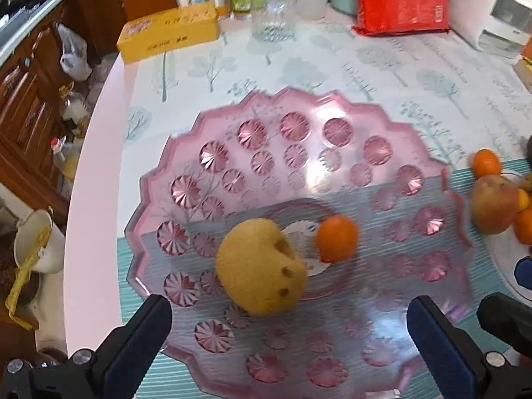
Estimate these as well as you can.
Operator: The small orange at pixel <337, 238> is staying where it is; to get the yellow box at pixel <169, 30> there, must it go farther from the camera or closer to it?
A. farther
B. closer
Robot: B. closer
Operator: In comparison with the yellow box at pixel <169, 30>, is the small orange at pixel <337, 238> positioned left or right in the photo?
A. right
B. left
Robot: A. right
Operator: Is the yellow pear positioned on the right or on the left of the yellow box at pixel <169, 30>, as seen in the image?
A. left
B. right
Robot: B. right
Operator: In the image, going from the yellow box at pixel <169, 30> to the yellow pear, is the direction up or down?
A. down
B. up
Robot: A. down
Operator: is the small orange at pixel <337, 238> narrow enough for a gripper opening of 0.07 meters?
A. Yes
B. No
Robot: A. Yes
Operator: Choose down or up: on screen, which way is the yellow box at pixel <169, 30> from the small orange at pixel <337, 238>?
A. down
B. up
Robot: B. up
